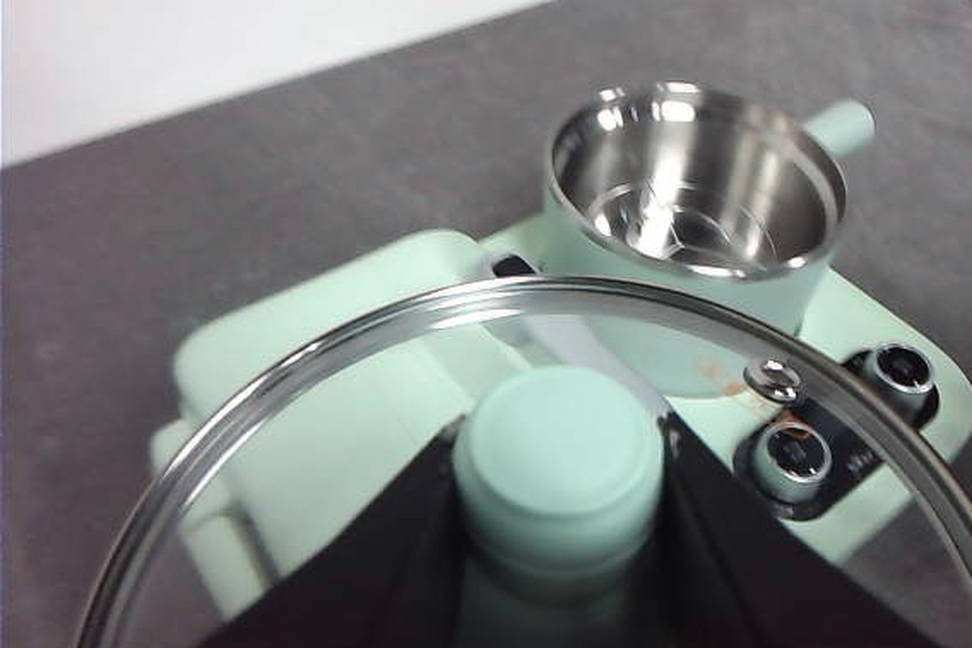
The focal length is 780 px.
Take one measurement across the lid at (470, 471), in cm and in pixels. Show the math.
Physical span ≈ 14.8 cm
Opposite edges: (163, 471), (947, 471)
Span in pixels = 947 − 163 = 784 px
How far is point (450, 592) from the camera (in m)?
0.104
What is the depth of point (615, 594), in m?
0.107
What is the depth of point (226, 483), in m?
0.327
